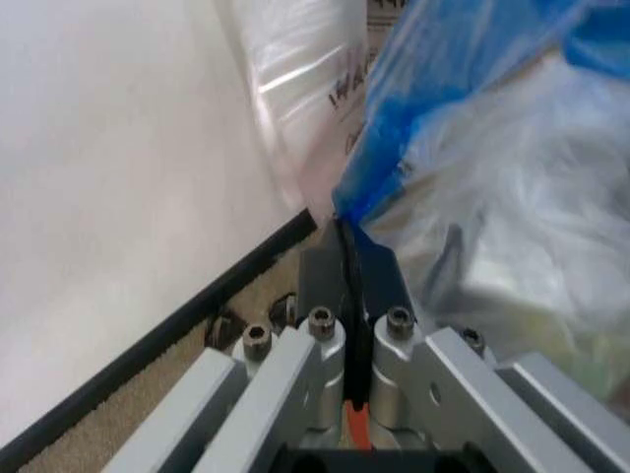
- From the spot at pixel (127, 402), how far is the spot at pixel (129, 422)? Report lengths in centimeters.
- about 2.1 centimeters
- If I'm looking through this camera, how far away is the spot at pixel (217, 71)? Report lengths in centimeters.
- about 25.8 centimeters
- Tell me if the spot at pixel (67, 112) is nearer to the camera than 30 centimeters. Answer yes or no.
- yes
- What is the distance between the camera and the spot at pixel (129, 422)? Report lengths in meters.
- about 0.460 meters
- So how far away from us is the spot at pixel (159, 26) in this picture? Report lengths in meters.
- about 0.218 meters
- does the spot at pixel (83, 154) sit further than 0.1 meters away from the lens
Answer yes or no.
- yes
